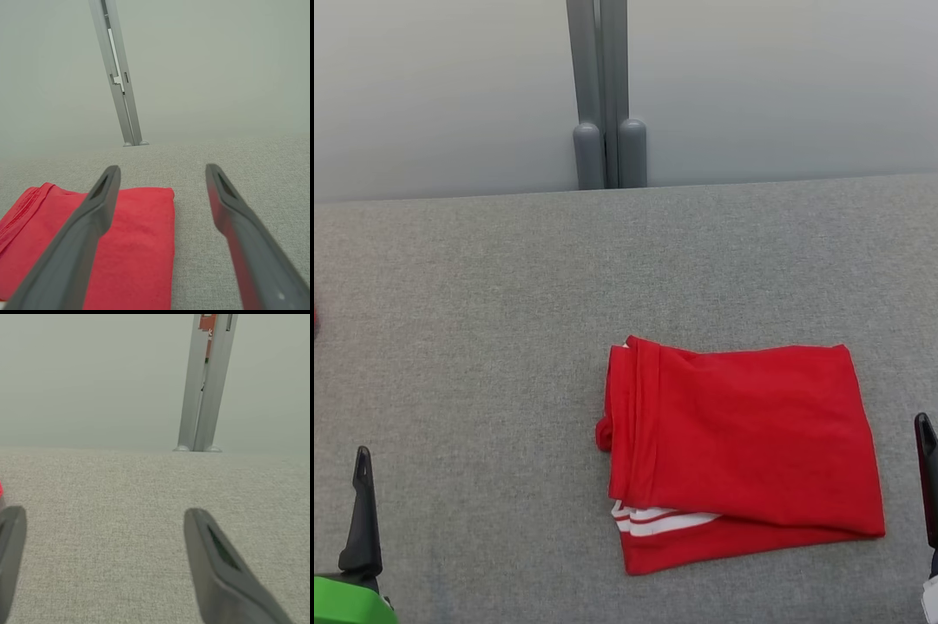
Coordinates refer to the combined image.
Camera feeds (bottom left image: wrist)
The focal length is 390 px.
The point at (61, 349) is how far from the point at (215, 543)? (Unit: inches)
26.7
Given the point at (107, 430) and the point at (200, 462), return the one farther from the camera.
point at (107, 430)
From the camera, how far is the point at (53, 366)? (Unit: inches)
28.1
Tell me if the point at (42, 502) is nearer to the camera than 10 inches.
No.
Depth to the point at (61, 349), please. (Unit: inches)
27.6
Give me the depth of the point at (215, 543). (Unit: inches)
3.7
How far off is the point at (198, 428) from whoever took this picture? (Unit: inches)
32.1
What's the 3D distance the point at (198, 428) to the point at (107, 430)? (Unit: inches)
7.3
